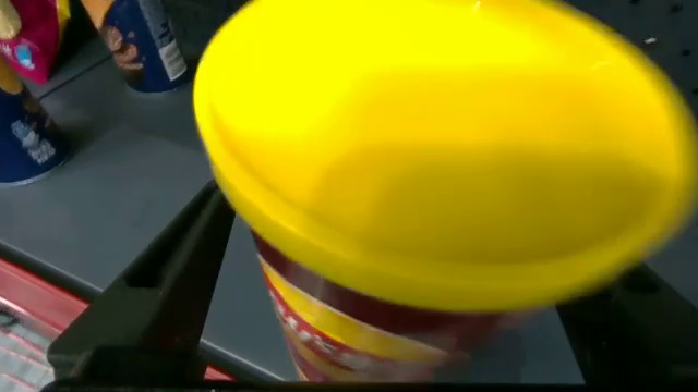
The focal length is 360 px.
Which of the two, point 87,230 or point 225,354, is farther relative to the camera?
point 87,230

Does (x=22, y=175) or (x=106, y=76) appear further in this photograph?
(x=106, y=76)

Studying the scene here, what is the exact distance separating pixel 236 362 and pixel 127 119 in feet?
0.86

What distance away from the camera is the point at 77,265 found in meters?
0.24

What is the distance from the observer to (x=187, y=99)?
37.1 centimetres

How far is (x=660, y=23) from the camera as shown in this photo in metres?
0.26

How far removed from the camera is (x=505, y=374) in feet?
0.72

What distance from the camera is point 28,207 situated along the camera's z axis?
10.72 inches

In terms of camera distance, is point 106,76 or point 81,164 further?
point 106,76

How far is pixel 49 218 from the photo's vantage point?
267 mm

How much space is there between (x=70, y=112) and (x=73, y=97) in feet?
0.08

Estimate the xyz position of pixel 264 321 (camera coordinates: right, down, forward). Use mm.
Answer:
(-55, 80, 229)

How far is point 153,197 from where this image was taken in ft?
0.94

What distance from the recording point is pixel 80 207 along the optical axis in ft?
0.91

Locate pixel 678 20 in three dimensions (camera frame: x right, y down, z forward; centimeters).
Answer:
(23.5, -12.7, 25.5)

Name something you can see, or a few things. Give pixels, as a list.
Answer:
- lid [436, 142]

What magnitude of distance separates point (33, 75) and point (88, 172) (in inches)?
6.35

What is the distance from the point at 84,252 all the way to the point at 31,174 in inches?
3.60
